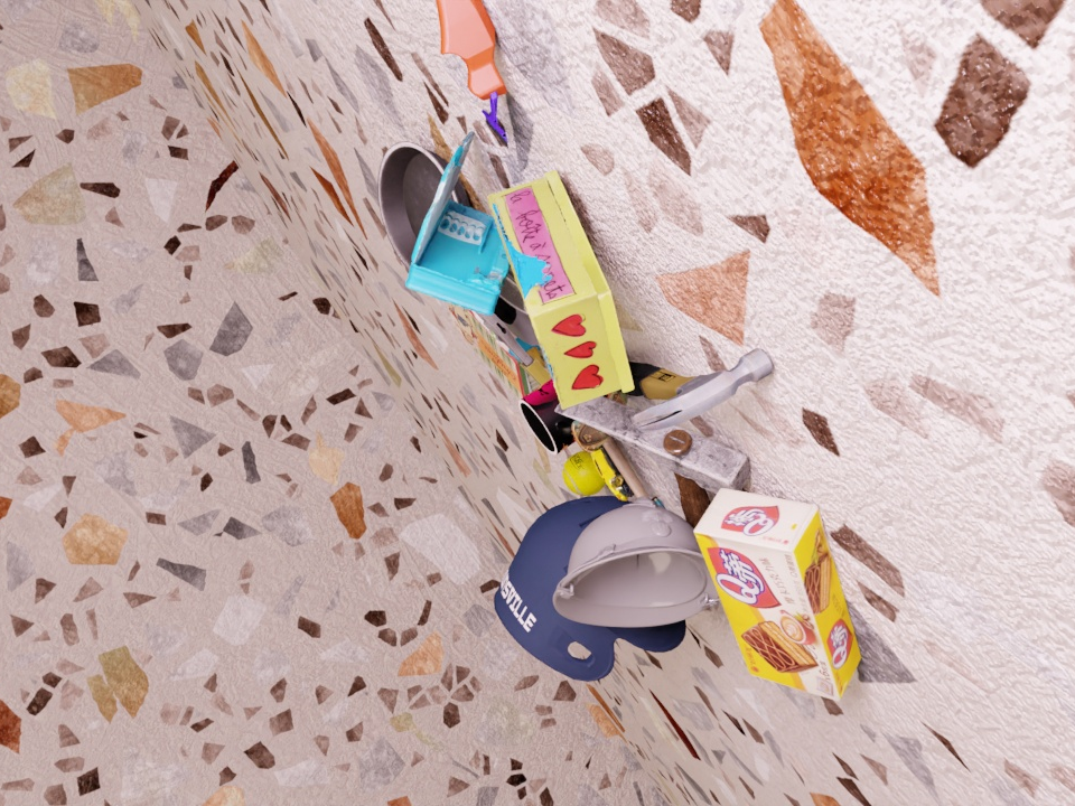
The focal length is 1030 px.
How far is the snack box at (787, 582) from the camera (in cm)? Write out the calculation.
Edges: (748, 492), (810, 693)
Actual size ≈ 21.1 cm
Apparent size = sqrt((810 - 748)^2 + (693 - 492)^2) = 210 px
Distance = focal length * actual size / apparent size = 1030 * 21.1 / 210 = 103.5 cm
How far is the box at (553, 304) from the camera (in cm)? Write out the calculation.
Edges: (524, 183), (604, 396)
Actual size ≈ 21.5 cm
Apparent size = sqrt((604 - 524)^2 + (396 - 183)^2) = 228 px
Distance = focal length * actual size / apparent size = 1030 * 21.5 / 228 = 97.1 cm
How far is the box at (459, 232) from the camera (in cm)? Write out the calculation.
Edges: (473, 133), (417, 292)
Actual size ≈ 17.9 cm
Apparent size = sqrt((473 - 417)^2 + (292 - 133)^2) = 169 px
Distance = focal length * actual size / apparent size = 1030 * 17.9 / 169 = 109.1 cm
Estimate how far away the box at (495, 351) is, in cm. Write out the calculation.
Edges: (452, 309), (548, 381)
Actual size ≈ 17.6 cm
Apparent size = sqrt((548 - 452)^2 + (381 - 309)^2) = 120 px
Distance = focal length * actual size / apparent size = 1030 * 17.6 / 120 = 151.1 cm
